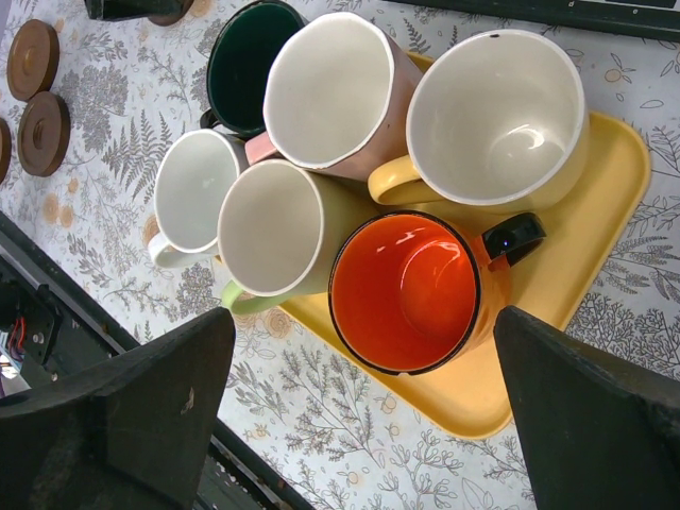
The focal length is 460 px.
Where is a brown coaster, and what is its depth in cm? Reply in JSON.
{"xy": [45, 128], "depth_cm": 58.8}
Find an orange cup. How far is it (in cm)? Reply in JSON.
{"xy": [420, 276], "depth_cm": 31.2}
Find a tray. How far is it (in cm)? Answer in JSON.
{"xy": [457, 393], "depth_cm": 31.3}
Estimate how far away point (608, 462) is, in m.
0.080
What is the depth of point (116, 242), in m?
0.514
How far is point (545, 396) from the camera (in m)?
0.108
